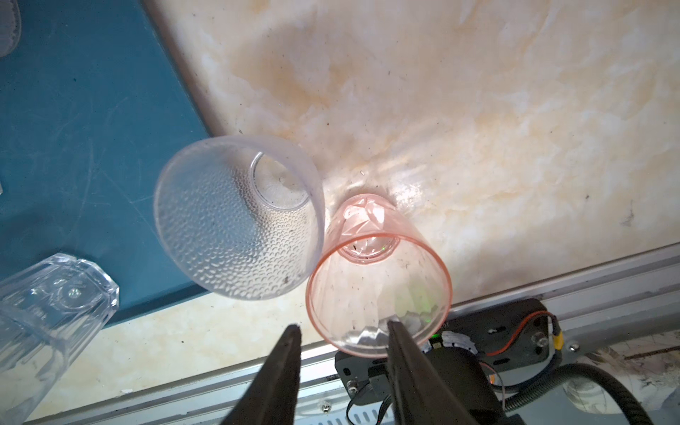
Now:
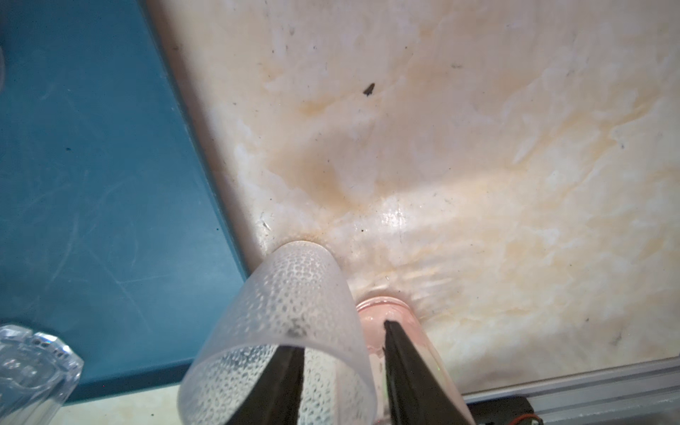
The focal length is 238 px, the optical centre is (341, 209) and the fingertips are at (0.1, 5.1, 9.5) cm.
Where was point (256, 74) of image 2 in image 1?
out of view
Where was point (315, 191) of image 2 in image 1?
[277, 89]
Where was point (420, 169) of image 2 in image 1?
[369, 47]
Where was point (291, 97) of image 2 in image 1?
out of view
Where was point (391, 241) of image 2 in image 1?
[357, 131]
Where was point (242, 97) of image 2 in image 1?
[199, 6]
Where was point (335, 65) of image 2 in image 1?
out of view
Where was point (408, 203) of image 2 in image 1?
[365, 87]
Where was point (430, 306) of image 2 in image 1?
[411, 200]
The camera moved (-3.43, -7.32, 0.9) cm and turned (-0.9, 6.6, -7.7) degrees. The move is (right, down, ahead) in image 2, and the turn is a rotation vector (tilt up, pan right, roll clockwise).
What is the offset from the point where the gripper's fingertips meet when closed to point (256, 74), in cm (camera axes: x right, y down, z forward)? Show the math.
In image 1: out of view, so can't triangulate
Depth by eye ≈ 11.9 cm
Right of the camera ≈ -4.2 cm
Down from the camera ≈ -6.3 cm
From the fingertips = (right, down, depth) - fingertips = (-4.2, -6.3, 11.9) - (0.1, 5.1, 9.5) = (-4.3, -11.4, 2.4) cm
Is that point where the fingertips would close? no
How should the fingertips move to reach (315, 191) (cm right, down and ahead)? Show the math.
In image 1: (277, 89)
Lens distortion: small
With the camera's turn undone = (277, 89) rotated by (0.9, -6.6, 7.7) degrees = (264, 70)
Disparity in y = 70 - 191 = -121 px
Pixels from centre = 70 - 209 = -139 px
Depth = (focal length · move down - pixels from centre · move ahead) / disparity = (238 · (-7.32) - (-139) · 0.9) / (-121) = (-1742.16 - (-125.1)) / (-121) = -1617.06 / (-121) = 13.4 cm
Right of the camera = (x - centre x) · depth / focal length = (315 - 341) · 13.4 / 238 = -1.5 cm
Down from the camera = (y - centre y) · depth / focal length = (191 - 209) · 13.4 / 238 = -1.0 cm
From the fingertips = (right, down, depth) - fingertips = (-1.5, -1.0, 13.4) - (0.1, 5.1, 9.5) = (-1.6, -6.1, 3.9) cm
Is that point where the fingertips would close? no
